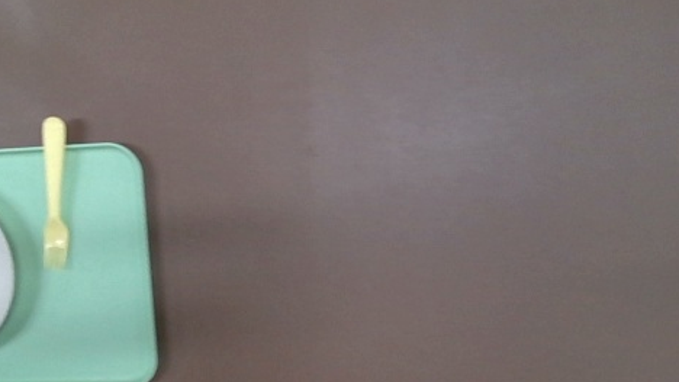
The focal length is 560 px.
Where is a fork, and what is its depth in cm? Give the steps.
Location: (52, 128)
Edge pixels: (55, 116), (56, 267)
Size in pixels = √((56 - 55)² + (267 - 116)²) = 151 px
Actual size ≈ 15.8 cm
Depth = focal length · actual size / size in pixels = 560 · 15.8 / 151 = 58.6 cm
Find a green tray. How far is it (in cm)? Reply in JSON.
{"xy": [77, 331], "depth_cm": 61.1}
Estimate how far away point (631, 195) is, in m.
0.563
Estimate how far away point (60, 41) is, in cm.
57.1
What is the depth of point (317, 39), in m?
0.558
